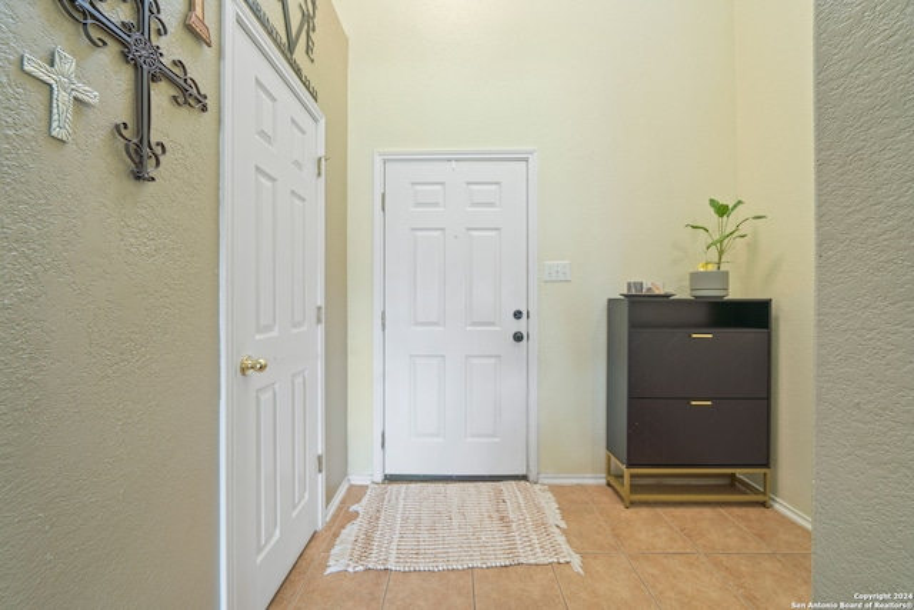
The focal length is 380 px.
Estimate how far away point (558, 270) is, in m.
2.330
